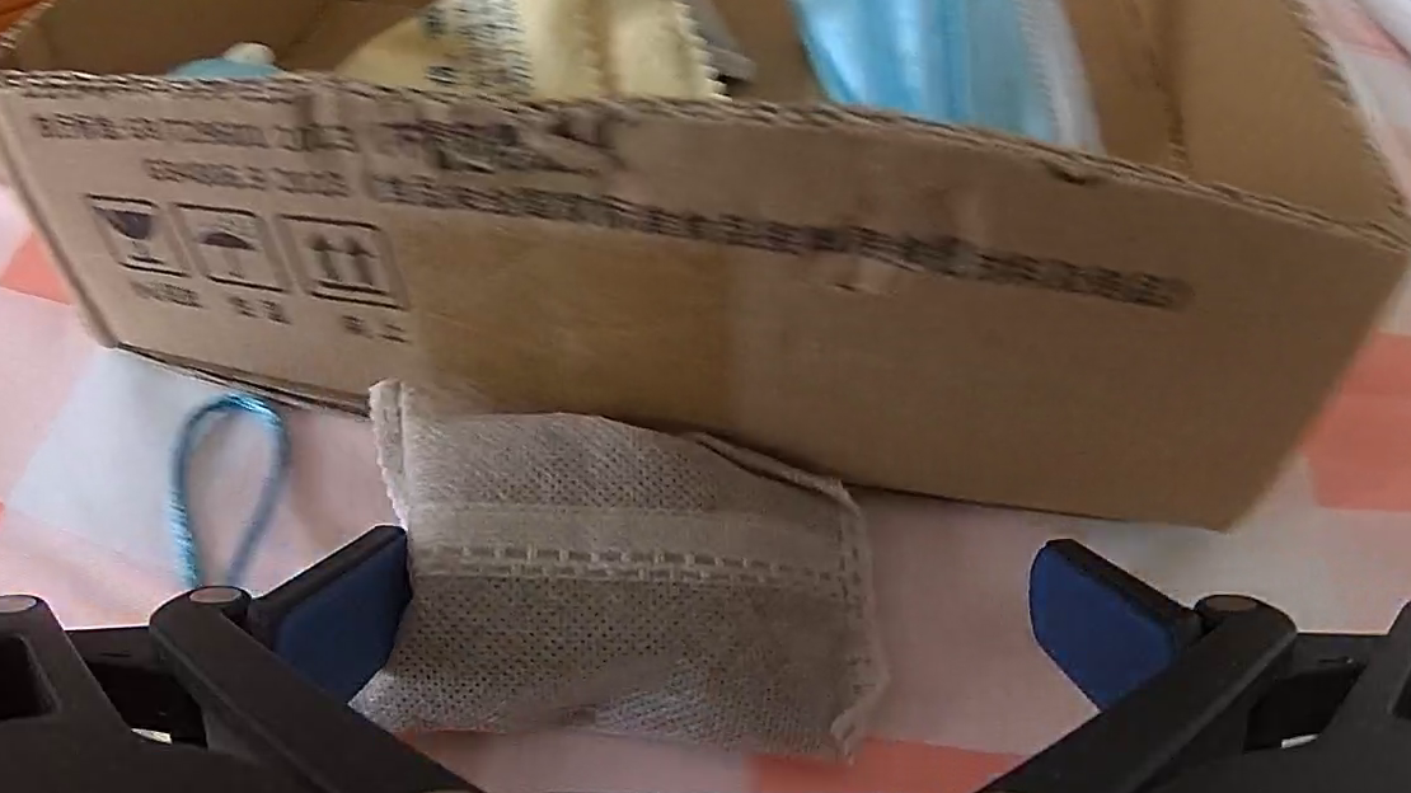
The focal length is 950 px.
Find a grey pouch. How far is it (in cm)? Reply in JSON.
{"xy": [636, 583], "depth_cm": 13.1}
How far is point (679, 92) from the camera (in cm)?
21.1
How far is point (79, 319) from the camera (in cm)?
19.8
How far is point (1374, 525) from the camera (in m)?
0.167
